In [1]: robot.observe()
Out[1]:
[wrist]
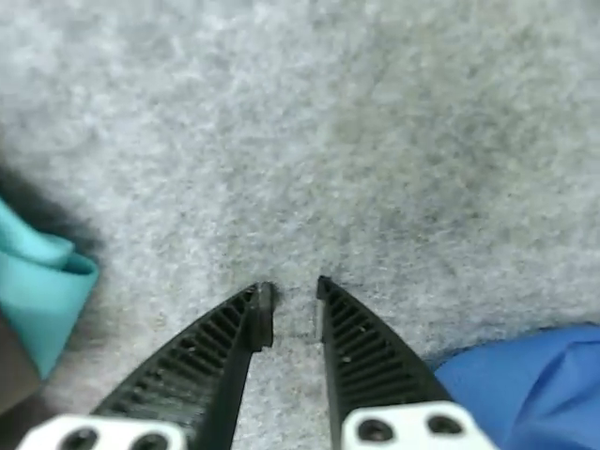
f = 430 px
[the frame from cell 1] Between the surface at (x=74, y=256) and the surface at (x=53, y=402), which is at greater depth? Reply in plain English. The surface at (x=53, y=402) sits farther back.
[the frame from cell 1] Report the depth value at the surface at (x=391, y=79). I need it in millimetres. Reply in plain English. The camera is 78 millimeters from the surface at (x=391, y=79).
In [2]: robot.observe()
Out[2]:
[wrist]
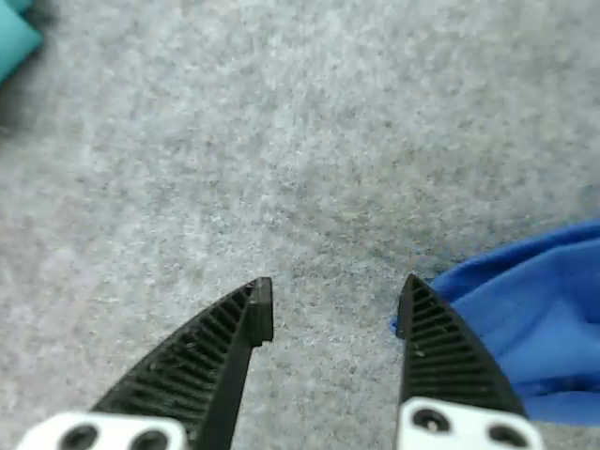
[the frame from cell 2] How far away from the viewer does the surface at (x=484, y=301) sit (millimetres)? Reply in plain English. Close to 132 millimeters.
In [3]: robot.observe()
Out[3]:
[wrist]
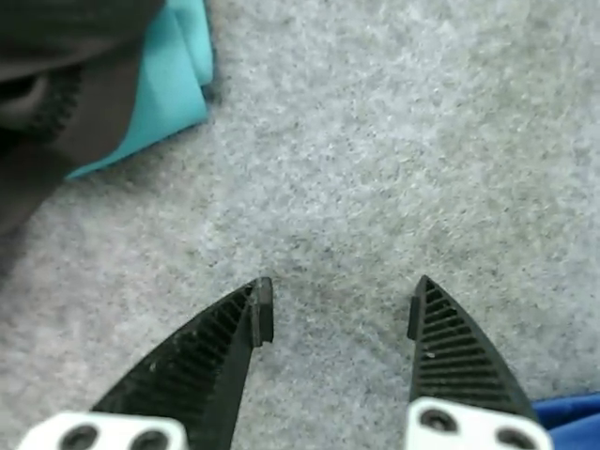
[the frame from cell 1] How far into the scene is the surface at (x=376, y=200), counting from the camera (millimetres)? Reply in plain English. Around 93 millimeters.
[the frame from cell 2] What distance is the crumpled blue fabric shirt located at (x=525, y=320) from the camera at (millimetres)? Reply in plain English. About 135 millimeters from the camera.
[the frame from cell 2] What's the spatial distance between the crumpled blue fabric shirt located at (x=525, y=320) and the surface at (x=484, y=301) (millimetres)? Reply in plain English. Roughly 15 millimeters.
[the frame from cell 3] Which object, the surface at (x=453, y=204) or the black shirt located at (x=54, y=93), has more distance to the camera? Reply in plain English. Farther: the surface at (x=453, y=204)
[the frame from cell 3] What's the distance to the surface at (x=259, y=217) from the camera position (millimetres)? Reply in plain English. Estimated at 125 millimeters.
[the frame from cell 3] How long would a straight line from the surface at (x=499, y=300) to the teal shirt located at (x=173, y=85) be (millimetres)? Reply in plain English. Approximately 115 millimeters.
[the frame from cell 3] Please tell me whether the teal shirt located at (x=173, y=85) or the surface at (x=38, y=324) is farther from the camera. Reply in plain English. I think the surface at (x=38, y=324).
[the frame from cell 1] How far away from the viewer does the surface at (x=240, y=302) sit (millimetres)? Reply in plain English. 100 millimeters or so.
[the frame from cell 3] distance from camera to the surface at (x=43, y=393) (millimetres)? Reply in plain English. 129 millimeters or so.
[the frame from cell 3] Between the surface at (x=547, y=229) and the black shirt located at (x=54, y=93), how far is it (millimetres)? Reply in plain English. About 137 millimeters, straight-line.
